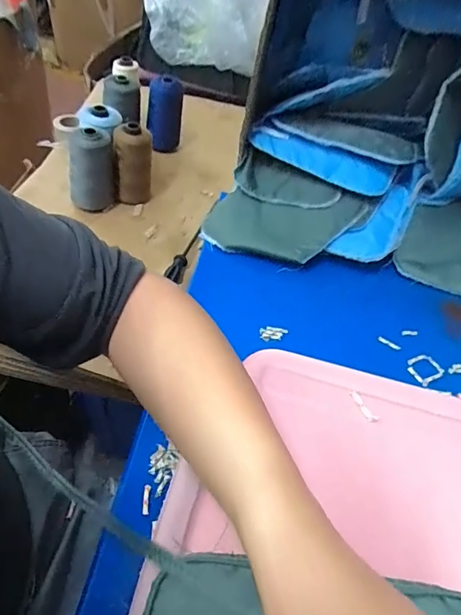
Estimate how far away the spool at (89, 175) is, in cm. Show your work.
Endpoints: (89, 127), (94, 213)
Actual size ≈ 13.4 cm
Apparent size = √((94 − 89)² + (213 − 127)²) = 86 px
Focal length ≈ 420 px
Distance from the camera = focal length × actual size ÷ apparent size = 420 × 13.4 ÷ 86 = 65.4 cm
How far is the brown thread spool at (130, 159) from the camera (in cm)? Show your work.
Endpoints: (130, 122), (138, 205)
Actual size ≈ 13.2 cm
Apparent size = √((138 − 130)² + (205 − 122)²) = 83 px
Distance from the camera = focal length × actual size ÷ apparent size = 420 × 13.2 ÷ 83 = 66.8 cm
